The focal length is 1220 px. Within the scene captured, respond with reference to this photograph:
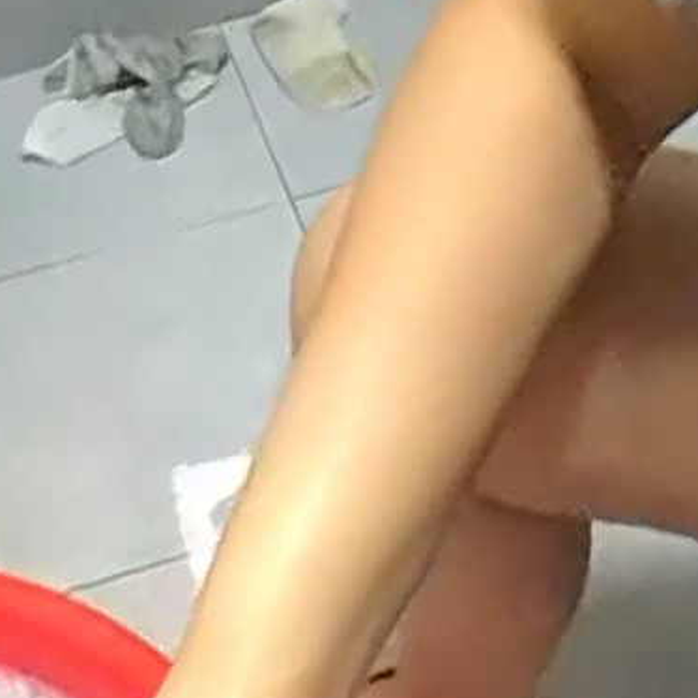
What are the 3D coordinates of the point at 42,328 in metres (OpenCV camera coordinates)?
(-0.248, -0.017, 0.975)

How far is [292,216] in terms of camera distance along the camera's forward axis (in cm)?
102.3

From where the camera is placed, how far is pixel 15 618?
63.8 cm

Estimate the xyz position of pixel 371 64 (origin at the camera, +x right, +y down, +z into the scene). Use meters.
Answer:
(0.020, -0.258, 1.093)

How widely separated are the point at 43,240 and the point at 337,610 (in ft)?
2.549

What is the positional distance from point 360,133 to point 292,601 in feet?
2.625

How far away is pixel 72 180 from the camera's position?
1.054 metres

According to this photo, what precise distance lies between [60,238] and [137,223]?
0.066 meters

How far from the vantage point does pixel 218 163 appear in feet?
3.460

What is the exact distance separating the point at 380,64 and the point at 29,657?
0.653 m

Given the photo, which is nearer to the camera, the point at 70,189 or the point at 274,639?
the point at 274,639

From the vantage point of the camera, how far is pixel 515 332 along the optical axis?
0.324m

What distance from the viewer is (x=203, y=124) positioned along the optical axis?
1078 mm

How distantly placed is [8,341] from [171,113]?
26.1 centimetres

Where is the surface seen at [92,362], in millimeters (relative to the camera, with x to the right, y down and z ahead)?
(-205, 10, 966)

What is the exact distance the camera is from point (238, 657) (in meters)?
0.300

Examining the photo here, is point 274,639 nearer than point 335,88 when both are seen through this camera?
Yes

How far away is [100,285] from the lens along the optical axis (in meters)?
0.996

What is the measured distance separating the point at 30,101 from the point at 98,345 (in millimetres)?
274

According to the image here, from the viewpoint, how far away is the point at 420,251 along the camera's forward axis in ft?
1.053
